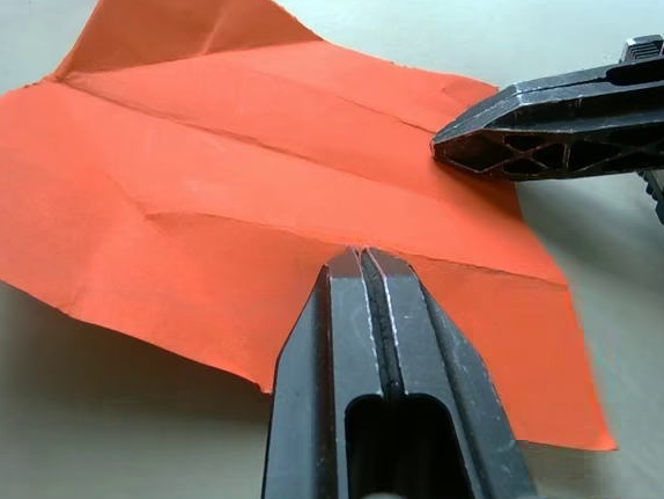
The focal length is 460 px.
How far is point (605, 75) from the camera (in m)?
0.136
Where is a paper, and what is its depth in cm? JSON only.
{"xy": [203, 119], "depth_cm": 13.1}
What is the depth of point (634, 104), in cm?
12.9
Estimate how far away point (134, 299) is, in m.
0.082
